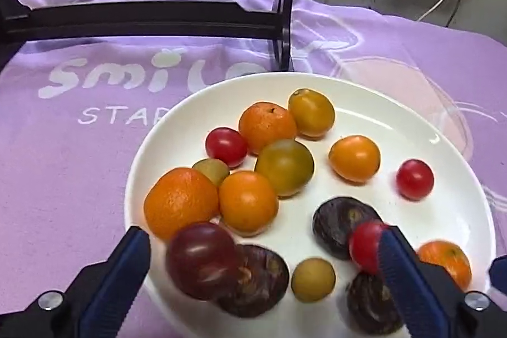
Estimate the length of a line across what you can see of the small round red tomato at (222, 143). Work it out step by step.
Actual size ≈ 3.0 cm
Endpoints: (207, 136), (245, 155)
Size in pixels = √((245 − 207)² + (155 − 136)²) = 42 px
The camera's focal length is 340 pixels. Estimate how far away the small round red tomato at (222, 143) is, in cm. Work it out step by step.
Depth = focal length × actual size / size in pixels = 340 × 3.0 / 42 = 24.3 cm
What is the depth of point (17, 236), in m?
0.19
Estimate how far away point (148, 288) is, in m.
0.15
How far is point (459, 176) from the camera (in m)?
0.24
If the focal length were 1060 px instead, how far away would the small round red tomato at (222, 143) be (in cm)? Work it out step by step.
Depth = focal length × actual size / size in pixels = 1060 × 3.0 / 42 = 75.7 cm
